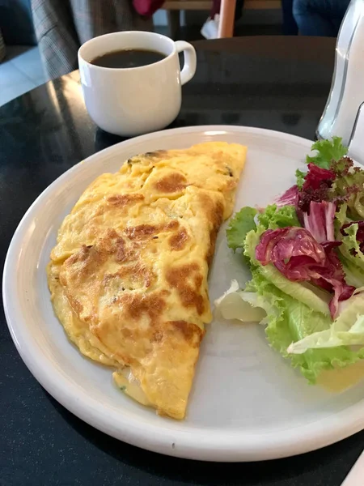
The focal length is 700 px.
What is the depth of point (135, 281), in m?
0.48
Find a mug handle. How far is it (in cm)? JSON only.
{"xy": [188, 61], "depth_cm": 63.7}
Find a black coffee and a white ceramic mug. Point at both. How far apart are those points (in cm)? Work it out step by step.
Black coffee: at (128, 58), depth ≈ 61.5 cm
White ceramic mug: at (134, 84), depth ≈ 57.9 cm
Difference across the image ≈ 3.2 cm
Depth difference = 61.5 - 57.9 = 3.6 cm
Straight-line distance = √(difference across the image² + depth difference²) = √(3.2² + 3.6²) = 4.8 cm
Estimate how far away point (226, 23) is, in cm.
83.9
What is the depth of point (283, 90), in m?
0.68
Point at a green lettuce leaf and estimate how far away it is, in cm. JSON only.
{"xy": [297, 329], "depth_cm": 45.6}
